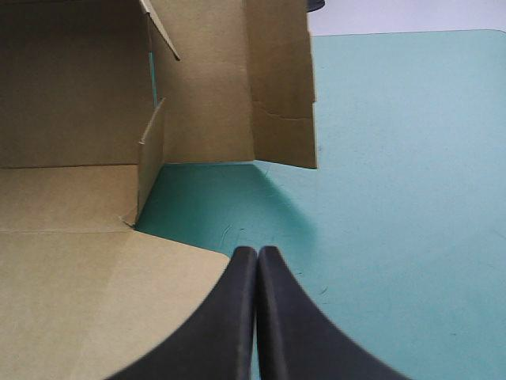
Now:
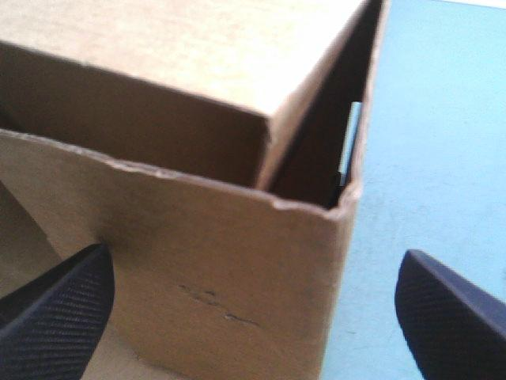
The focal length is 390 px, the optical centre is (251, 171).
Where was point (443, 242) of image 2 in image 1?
hidden
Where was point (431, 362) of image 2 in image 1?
on the gripper
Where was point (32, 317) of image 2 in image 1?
on the gripper
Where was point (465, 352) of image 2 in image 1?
on the gripper
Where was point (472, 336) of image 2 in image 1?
on the gripper
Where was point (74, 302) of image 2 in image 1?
on the gripper
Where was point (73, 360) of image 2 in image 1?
on the gripper
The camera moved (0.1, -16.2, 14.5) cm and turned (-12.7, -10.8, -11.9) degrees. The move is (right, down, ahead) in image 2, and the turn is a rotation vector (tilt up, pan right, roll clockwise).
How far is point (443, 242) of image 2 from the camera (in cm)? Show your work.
Match in image 1: hidden, so can't triangulate
Estimated depth ≈ 27.5 cm
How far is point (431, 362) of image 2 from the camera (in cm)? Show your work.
Match in image 1: it moves with the camera, so can't triangulate
Estimated depth ≈ 10.2 cm
